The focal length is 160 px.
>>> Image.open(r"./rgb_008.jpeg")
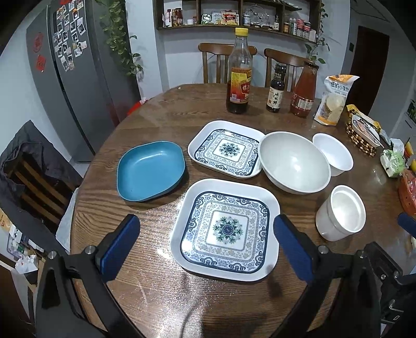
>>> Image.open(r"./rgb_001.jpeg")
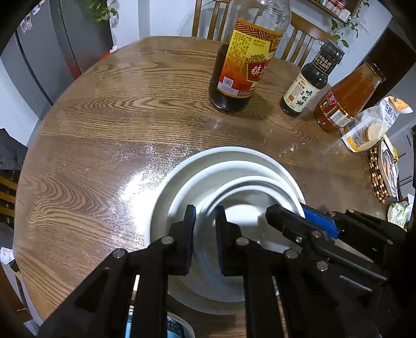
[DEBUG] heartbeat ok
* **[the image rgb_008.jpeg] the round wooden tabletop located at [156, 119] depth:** 42.2cm
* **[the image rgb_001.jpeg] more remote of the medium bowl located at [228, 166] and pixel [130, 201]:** pixel [130, 201]
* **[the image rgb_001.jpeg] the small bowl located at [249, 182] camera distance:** 11.8cm
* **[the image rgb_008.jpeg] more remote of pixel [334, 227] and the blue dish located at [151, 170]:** the blue dish located at [151, 170]
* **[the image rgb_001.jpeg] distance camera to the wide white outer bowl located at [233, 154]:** 13.1cm
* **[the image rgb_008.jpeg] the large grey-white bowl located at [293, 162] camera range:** 29.1cm
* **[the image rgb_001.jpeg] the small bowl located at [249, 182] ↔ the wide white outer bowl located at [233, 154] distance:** 2.8cm
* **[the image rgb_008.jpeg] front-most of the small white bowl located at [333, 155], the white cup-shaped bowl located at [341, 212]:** the white cup-shaped bowl
